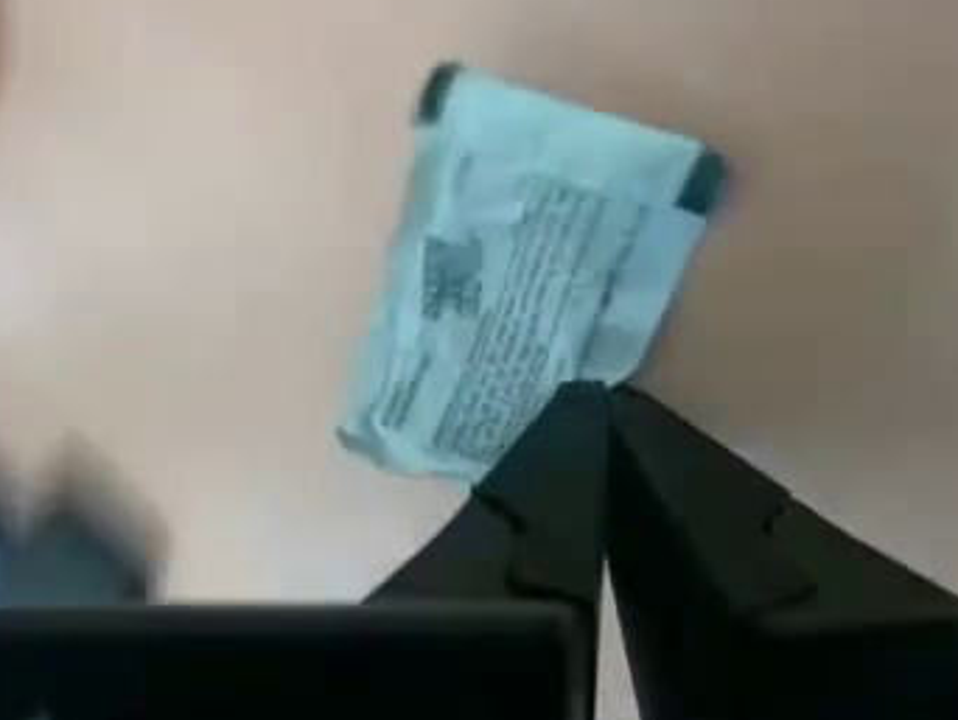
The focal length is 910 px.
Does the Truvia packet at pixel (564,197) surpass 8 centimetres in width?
no
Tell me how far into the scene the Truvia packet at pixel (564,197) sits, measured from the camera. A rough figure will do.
10 centimetres
